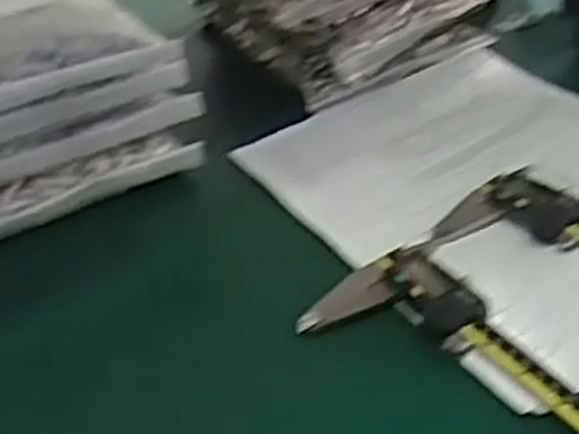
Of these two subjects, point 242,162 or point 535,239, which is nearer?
point 535,239

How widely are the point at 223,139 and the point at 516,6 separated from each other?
0.270 m

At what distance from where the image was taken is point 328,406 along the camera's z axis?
18.47 inches

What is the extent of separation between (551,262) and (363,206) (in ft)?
0.405

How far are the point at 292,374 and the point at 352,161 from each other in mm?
174

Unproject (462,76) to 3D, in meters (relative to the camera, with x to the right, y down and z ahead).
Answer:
(0.123, -0.100, 0.660)

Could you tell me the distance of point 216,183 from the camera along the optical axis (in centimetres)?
61.6

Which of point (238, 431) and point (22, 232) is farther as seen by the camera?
point (22, 232)

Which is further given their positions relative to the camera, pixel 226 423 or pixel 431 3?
pixel 431 3

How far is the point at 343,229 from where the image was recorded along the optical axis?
55.1 centimetres

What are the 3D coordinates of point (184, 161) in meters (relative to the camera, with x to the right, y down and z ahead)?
(-0.067, -0.036, 0.620)

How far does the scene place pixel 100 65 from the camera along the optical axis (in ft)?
1.862

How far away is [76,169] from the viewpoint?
599 mm

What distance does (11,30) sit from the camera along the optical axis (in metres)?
0.568

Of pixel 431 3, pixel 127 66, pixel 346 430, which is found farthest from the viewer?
pixel 431 3

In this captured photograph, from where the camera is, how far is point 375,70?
0.663 metres

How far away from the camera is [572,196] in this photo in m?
0.520

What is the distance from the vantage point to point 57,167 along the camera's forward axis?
23.57 inches

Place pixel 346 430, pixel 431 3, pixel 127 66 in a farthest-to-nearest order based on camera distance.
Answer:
1. pixel 431 3
2. pixel 127 66
3. pixel 346 430

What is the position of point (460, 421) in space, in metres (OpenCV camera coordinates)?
(0.081, 0.097, 0.439)

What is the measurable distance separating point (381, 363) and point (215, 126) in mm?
382

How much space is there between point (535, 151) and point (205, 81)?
1.088 ft
